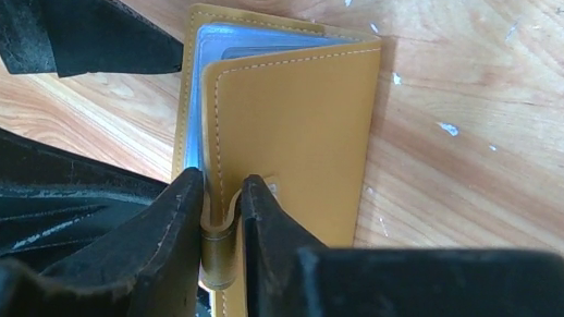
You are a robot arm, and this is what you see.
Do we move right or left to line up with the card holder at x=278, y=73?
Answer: Right.
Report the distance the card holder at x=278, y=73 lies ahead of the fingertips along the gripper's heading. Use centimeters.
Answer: About 2.2 centimetres.
